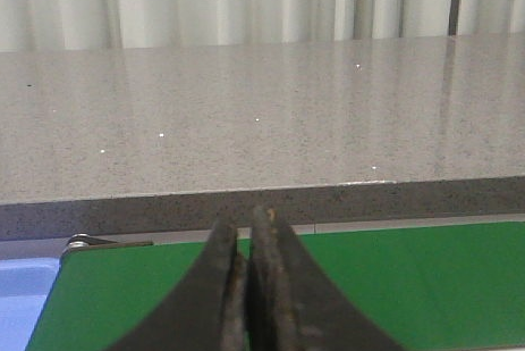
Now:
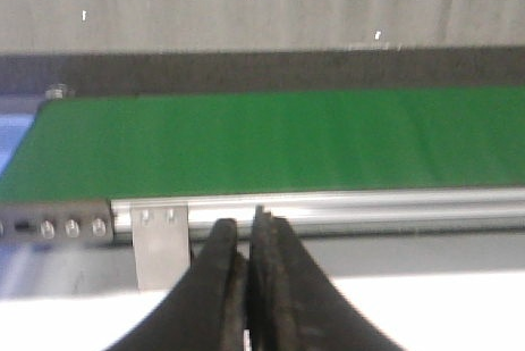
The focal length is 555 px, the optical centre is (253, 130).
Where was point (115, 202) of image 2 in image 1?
out of view
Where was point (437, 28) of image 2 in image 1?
[430, 158]
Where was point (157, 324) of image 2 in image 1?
on the gripper
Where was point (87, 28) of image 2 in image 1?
[106, 168]
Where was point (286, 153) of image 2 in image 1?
hidden
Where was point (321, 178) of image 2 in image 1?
hidden
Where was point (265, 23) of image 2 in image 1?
[270, 155]
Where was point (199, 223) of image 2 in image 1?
out of view
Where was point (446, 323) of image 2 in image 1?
out of view
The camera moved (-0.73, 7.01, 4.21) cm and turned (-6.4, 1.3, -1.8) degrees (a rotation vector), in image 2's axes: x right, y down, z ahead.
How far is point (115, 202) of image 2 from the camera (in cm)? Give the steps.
Match in image 1: out of view, so can't triangulate
Depth ≈ 33.1 cm
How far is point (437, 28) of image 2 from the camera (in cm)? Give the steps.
Match in image 1: (430, 158)
Lens distortion: small
Corrected for the turn = (430, 158) rotated by (6.4, -1.3, 1.8) degrees = (416, 101)
Shift in y = 101 − 28 = 73 px
Pixels from centre = 101 − 130 = -29 px
Depth = (focal length × move down − pixels from centre × move ahead) ÷ shift = (555 × 7.01 − (-29) × 4.21) ÷ 73 = (3890.55 − (-122.09)) ÷ 73 = 4012.64 ÷ 73 = 55.0 cm
